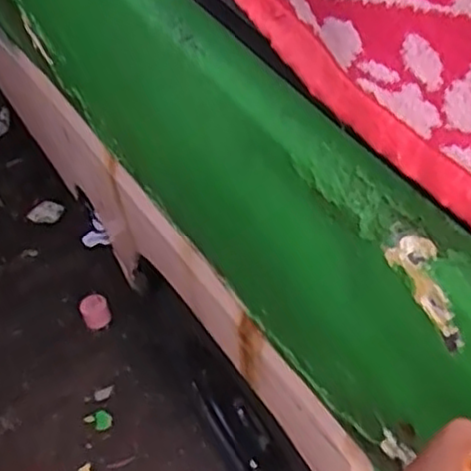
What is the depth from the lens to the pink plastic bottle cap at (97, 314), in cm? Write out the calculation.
Opposite edges: (89, 295), (101, 330)
Real size parallel to the image plane ~ 8.8 cm
Size in the image = sqrt((101 - 89)**2 + (330 - 295)**2) = 37 px
Focal length ~ 720 px
Distance = focal length * real size / size in the image = 720 * 8.8 / 37 = 171.2 cm
